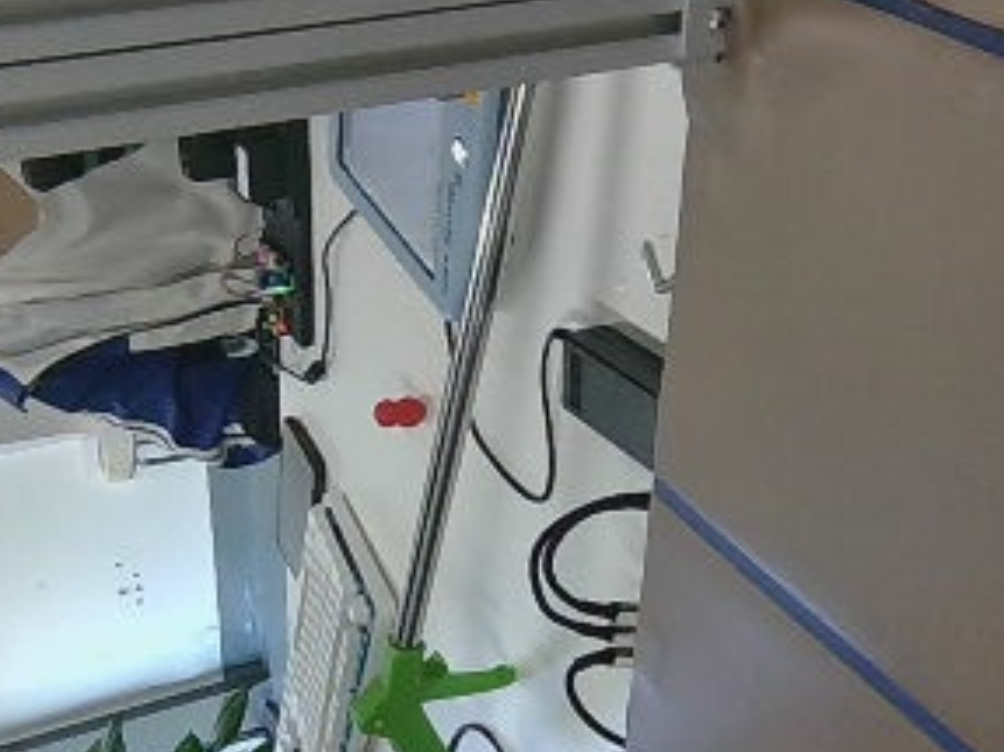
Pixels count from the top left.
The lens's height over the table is 378 millimetres.
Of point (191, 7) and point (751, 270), point (191, 7) is higher.
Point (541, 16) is 88 millimetres above the table.
